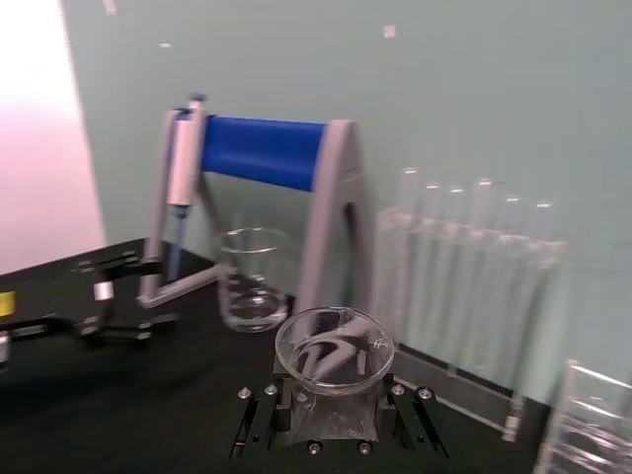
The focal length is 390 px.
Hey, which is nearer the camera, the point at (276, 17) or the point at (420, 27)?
the point at (420, 27)
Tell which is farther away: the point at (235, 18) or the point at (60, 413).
the point at (235, 18)
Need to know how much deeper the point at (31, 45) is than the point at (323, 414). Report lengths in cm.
approximately 68.8 centimeters
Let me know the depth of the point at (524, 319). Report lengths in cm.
approximately 38.8 centimeters
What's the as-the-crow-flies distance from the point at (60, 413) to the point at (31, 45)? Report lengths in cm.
approximately 81.9 centimeters
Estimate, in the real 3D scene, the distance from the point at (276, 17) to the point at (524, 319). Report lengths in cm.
approximately 45.6 centimeters
